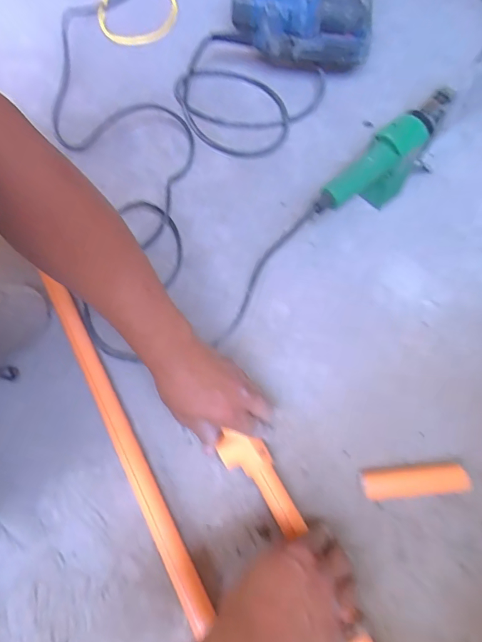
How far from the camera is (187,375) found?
40.4cm

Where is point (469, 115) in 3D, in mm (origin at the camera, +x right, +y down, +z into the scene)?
(369, -331, 644)

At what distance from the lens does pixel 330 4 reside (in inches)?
26.61

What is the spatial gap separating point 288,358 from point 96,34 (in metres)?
0.767

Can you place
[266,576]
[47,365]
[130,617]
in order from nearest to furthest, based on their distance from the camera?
[266,576] < [130,617] < [47,365]

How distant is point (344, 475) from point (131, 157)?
0.577m

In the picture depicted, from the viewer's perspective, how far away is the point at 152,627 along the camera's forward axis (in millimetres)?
402

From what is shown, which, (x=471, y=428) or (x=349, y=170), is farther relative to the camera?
(x=349, y=170)

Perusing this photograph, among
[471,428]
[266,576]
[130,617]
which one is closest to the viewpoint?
[266,576]

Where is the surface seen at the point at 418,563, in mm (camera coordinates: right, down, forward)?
(187, 255, 421)

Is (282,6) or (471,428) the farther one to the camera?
(282,6)

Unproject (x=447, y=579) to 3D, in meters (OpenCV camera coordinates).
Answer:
(0.215, 0.268, 0.415)

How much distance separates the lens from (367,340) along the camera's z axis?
520mm

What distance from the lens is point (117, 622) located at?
40.8 centimetres

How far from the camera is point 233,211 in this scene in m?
0.610

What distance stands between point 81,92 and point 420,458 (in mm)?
794

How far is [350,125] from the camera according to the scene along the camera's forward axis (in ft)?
2.231

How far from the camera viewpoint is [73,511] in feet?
1.477

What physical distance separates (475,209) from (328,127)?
0.275m

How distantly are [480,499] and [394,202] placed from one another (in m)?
0.403

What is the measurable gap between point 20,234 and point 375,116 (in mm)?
609

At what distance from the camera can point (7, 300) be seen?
504mm

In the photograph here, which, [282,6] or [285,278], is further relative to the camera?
[282,6]
